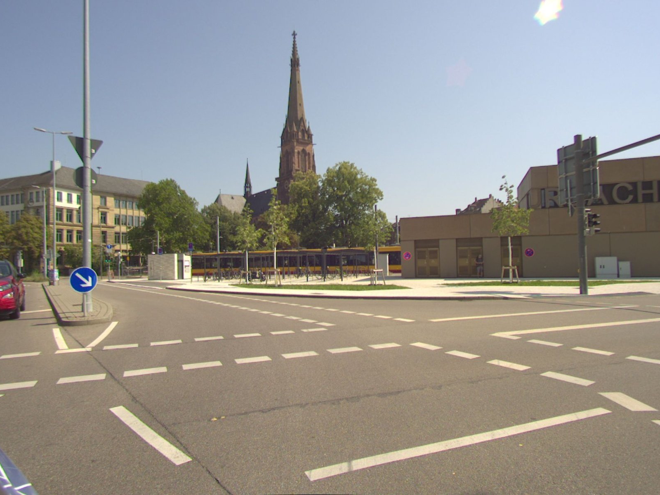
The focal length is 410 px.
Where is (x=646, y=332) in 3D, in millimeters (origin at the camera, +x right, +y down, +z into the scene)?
(5630, 1466, 7544)

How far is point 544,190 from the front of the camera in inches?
1131

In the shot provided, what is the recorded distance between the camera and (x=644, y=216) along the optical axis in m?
26.9

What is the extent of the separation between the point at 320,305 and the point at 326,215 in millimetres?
65171

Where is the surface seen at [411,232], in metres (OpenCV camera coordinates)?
(6.16, -1.13, 31.50)

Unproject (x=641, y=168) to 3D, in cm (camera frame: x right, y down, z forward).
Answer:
(1984, -487, 2695)

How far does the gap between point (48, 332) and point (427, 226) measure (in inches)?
1045

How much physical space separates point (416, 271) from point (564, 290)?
47.2 feet

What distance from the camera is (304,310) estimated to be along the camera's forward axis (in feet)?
37.2

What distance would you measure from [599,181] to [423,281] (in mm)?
13673

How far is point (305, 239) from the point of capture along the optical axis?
79156 millimetres

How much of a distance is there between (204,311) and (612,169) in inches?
1100

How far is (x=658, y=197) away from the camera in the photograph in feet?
87.5

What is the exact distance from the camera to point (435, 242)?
3126 cm

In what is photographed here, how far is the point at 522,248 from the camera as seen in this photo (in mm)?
29166

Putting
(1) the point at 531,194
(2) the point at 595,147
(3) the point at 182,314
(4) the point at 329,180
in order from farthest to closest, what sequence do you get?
(4) the point at 329,180
(1) the point at 531,194
(2) the point at 595,147
(3) the point at 182,314

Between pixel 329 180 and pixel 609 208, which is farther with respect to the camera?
pixel 329 180

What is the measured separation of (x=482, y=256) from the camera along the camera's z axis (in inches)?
1188

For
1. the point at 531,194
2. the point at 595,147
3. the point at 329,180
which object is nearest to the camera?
the point at 595,147

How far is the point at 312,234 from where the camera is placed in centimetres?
7950

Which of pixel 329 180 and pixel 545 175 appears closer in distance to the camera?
pixel 545 175

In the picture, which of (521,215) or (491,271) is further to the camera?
(491,271)

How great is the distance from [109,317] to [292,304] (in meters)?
5.49
